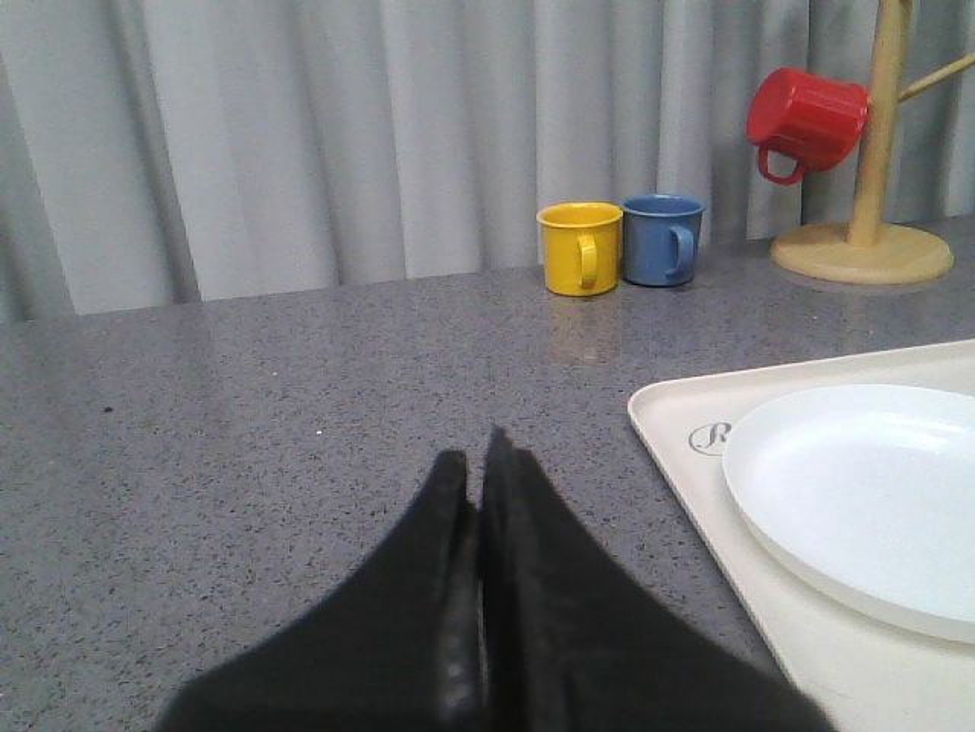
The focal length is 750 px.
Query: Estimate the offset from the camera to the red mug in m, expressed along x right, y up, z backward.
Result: [0.260, 0.174, -0.613]
